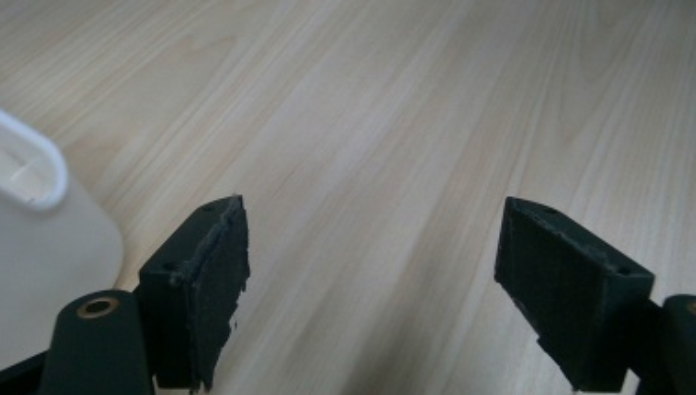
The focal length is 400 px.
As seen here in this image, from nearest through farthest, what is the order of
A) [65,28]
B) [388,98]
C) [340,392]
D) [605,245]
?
[605,245] → [340,392] → [388,98] → [65,28]

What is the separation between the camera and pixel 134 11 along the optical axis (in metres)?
0.217

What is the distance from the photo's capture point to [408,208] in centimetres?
15.6

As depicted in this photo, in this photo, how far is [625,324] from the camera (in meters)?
0.069

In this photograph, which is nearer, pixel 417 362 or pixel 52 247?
pixel 52 247

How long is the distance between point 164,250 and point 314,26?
171mm

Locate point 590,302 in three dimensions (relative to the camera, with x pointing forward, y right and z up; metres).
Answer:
(0.071, 0.043, -0.019)

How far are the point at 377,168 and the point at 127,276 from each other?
104 millimetres

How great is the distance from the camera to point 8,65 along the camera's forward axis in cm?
19.7

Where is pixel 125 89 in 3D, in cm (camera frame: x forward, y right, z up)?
(18.8, -10.7, 5.2)

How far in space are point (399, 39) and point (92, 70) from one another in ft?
0.511

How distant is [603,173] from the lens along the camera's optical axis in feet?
0.537

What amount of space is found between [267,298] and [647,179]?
0.513ft

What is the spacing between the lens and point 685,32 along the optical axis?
0.670 ft

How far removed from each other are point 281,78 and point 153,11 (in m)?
0.093

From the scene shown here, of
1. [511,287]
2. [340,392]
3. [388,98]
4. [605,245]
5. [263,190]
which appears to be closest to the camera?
[605,245]

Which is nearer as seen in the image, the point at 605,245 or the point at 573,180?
the point at 605,245

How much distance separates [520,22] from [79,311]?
0.745 ft

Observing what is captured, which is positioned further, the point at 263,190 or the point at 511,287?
the point at 263,190

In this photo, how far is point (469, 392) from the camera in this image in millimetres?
124

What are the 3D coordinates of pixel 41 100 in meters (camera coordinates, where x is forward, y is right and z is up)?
(0.185, -0.148, 0.047)

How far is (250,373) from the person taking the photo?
0.127 m

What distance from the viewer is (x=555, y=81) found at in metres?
0.189
